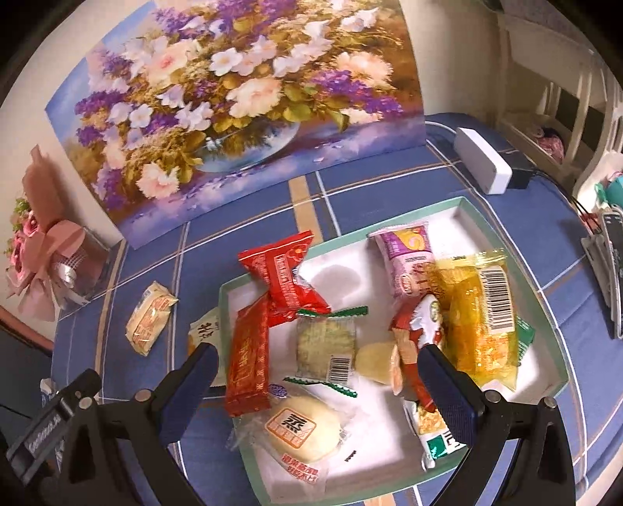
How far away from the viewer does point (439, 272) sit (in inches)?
6.91

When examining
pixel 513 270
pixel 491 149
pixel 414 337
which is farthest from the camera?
pixel 491 149

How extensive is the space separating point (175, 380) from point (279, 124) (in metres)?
0.331

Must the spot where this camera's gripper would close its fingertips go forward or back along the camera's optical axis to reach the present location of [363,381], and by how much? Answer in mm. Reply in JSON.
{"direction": "forward", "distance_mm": 61}

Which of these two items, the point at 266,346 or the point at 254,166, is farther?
the point at 254,166

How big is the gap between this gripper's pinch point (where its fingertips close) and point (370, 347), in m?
0.069

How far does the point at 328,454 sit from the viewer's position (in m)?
0.140

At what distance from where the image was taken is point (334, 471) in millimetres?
155

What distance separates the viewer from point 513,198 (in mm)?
237

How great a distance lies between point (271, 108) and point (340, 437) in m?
0.389

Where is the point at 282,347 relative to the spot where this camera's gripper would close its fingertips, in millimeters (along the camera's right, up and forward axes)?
(-34, -35, 95)

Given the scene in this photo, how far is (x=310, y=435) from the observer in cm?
14.1

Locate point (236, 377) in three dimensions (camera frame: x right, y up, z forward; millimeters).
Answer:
(-66, -87, 180)

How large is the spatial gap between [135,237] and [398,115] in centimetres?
51.9

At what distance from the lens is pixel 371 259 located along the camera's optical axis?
24.7 centimetres

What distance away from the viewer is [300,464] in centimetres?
12.5

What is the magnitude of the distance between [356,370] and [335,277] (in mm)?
102

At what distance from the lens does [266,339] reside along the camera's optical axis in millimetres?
187

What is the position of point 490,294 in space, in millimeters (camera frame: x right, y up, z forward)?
(120, -14, 131)

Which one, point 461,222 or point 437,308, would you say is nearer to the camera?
point 437,308

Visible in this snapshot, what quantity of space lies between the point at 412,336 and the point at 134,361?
0.366 metres

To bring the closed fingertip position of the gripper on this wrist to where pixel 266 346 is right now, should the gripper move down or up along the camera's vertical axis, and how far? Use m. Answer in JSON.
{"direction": "down", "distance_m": 0.021}

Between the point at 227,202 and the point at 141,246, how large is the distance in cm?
22.3

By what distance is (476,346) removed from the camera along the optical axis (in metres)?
0.125

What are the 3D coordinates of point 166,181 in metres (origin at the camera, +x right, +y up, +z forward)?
(-0.244, 0.152, 0.313)

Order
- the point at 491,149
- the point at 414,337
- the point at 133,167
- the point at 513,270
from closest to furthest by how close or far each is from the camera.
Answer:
the point at 414,337
the point at 513,270
the point at 491,149
the point at 133,167
